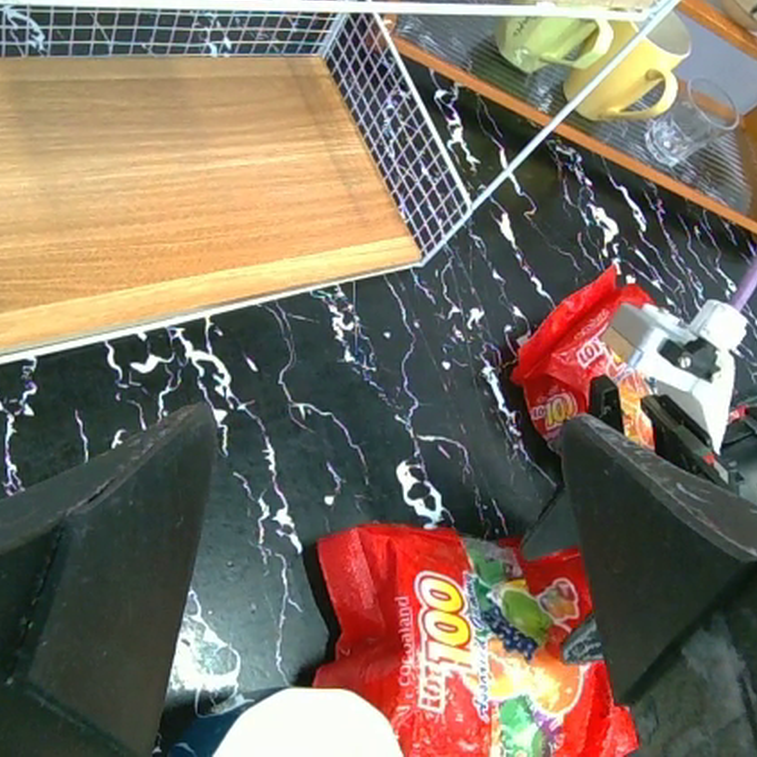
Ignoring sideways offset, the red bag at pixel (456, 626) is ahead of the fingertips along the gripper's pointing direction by 3.6 centimeters.
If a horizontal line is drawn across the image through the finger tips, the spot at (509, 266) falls above it.
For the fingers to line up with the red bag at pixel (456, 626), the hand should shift 3.1 centimeters right.
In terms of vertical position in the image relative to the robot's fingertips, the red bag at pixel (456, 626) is further down.
